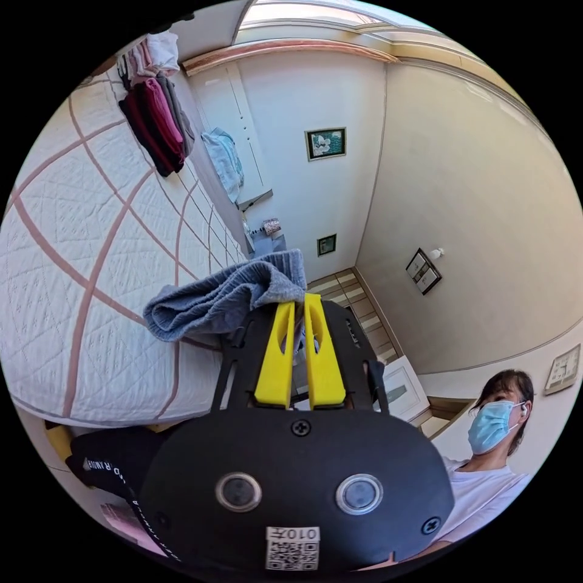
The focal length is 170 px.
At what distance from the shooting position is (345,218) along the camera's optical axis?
3.041 m

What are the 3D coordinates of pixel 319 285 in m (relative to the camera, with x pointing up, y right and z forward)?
(0.301, 0.717, 4.574)

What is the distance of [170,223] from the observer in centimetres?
36.2

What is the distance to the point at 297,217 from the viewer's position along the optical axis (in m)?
2.699

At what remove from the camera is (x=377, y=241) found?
3191mm

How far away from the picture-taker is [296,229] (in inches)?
115.79

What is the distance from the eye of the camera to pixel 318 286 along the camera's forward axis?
456.1cm

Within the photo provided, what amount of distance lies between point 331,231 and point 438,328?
2.670m

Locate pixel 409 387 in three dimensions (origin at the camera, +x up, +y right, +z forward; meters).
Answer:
(-1.220, 1.556, 1.783)

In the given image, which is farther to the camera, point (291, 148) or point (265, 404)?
point (291, 148)

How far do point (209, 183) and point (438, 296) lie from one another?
3.035 metres

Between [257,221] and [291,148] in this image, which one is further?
[257,221]

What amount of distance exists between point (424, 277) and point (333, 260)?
2.296 meters

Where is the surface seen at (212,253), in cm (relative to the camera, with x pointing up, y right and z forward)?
(17.3, -32.5, 62.5)

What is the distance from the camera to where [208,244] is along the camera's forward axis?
2.023 feet

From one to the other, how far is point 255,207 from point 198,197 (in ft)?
6.172

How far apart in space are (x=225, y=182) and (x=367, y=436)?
1.898 metres

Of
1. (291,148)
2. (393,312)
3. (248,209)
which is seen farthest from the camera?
(393,312)

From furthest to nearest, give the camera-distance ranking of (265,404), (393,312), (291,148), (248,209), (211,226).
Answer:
(393,312), (248,209), (291,148), (211,226), (265,404)

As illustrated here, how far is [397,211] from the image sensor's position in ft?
7.460

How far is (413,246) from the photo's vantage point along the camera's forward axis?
87.42 inches

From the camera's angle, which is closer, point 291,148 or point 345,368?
point 345,368

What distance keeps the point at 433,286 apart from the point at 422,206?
1.163 metres
